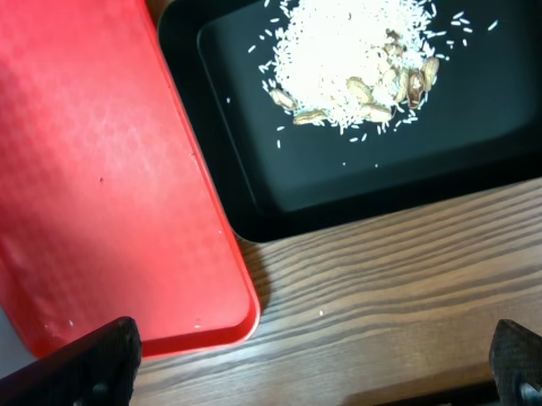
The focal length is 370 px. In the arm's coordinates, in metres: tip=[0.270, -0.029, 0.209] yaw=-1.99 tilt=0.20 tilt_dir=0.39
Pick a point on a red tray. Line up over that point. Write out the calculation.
Red tray: pixel (94, 227)
Where the gripper would land: (354, 169)
Offset right in the picture ≈ -0.257 m
Offset up in the picture ≈ -0.070 m
Picture right, in the arm's axes = (cos(yaw), sin(yaw)) = (cos(-1.99), sin(-1.99)) = (-0.407, -0.913)
Picture up, in the arm's axes = (-sin(yaw), cos(yaw)) = (0.913, -0.407)
Move = offset right · picture right + offset up · picture up = -0.257 · (-0.407, -0.913) + (-0.070) · (0.913, -0.407) = (0.041, 0.263) m
New position = tip + move = (0.270, -0.029) + (0.041, 0.263) = (0.311, 0.234) m
Distance to move = √(0.041² + 0.263²) = 0.266 m
Lined up before the move (within 0.02 m)? 0.266 ≥ 0.02, so no
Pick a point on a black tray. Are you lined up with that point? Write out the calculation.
Black tray: pixel (510, 128)
Where the gripper would land: (354, 169)
Offset right in the picture ≈ 0.114 m
Offset up in the picture ≈ 0.036 m
Picture right, in the arm's axes = (cos(yaw), sin(yaw)) = (cos(-1.99), sin(-1.99)) = (-0.407, -0.913)
Picture up, in the arm's axes = (-sin(yaw), cos(yaw)) = (0.913, -0.407)
Move = offset right · picture right + offset up · picture up = 0.114 · (-0.407, -0.913) + 0.036 · (0.913, -0.407) = (-0.014, -0.119) m
New position = tip + move = (0.270, -0.029) + (-0.014, -0.119) = (0.256, -0.148) m
Distance to move = √((-0.014)² + (-0.119)²) = 0.120 m
Lined up (within 0.02 m)? 0.120 ≥ 0.02, so no
